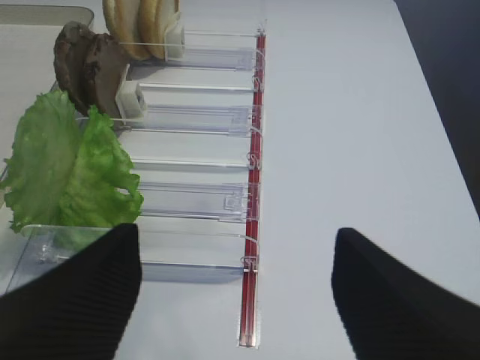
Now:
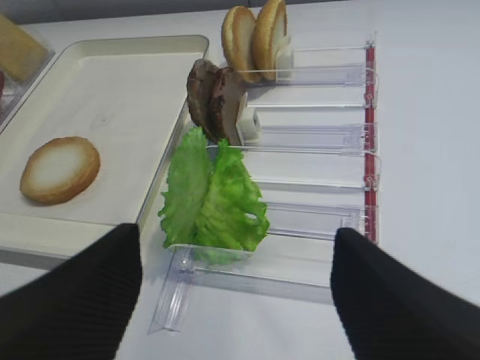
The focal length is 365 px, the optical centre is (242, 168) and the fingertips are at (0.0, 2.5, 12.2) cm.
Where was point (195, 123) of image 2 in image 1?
[62, 89]
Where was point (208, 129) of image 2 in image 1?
[79, 99]
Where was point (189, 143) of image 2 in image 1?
[47, 105]
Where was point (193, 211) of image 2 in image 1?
[55, 188]
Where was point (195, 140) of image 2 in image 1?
[57, 104]
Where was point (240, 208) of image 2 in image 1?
[109, 182]
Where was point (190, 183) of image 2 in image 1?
[48, 153]
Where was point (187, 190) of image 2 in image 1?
[44, 161]
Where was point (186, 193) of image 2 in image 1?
[43, 164]
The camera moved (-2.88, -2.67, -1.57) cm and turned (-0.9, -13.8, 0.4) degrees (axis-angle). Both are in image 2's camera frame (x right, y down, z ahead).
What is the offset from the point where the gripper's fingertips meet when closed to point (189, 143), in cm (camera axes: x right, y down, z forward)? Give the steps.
Same point in image 1: (47, 105)
Lens distortion: small
Without the rotation = (47, 105) rotated by (0.9, 13.8, -0.4) degrees = (148, 106)
Shift in x = 148 - 189 = -41 px
Pixels from centre = 148 - 242 = -94 px
Depth = (focal length * move right - pixels from centre * move ahead) / shift = (365 * (-2.88) - (-94) * (-1.57)) / (-41) = (-1051.2 - 147.58) / (-41) = -1198.78 / (-41) = 29.2 cm
Right of the camera = (x - centre x) * depth / focal length = (189 - 242) * 29.2 / 365 = -4.2 cm
Down from the camera = (y - centre y) * depth / focal length = (143 - 168) * 29.2 / 365 = -2.0 cm
From the fingertips = (right, down, depth) - fingertips = (-4.2, -2.0, 29.2) - (0.0, 2.5, 12.2) = (-4.2, -4.5, 17.0) cm
If I closed now, would that point be between the fingertips? no
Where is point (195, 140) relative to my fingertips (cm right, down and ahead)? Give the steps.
Same point in image 1: (57, 104)
Lens distortion: small
Without the rotation = (57, 104) rotated by (0.9, 13.8, -0.4) degrees = (156, 105)
Shift in x = 156 - 195 = -39 px
Pixels from centre = 156 - 242 = -86 px
Depth = (focal length * move right - pixels from centre * move ahead) / shift = (365 * (-2.88) - (-86) * (-1.57)) / (-39) = (-1051.2 - 135.02) / (-39) = -1186.22 / (-39) = 30.4 cm
Right of the camera = (x - centre x) * depth / focal length = (195 - 242) * 30.4 / 365 = -3.9 cm
Down from the camera = (y - centre y) * depth / focal length = (140 - 168) * 30.4 / 365 = -2.3 cm
From the fingertips = (right, down, depth) - fingertips = (-3.9, -2.3, 30.4) - (0.0, 2.5, 12.2) = (-3.9, -4.8, 18.2) cm
If I closed now, would that point be between the fingertips? no
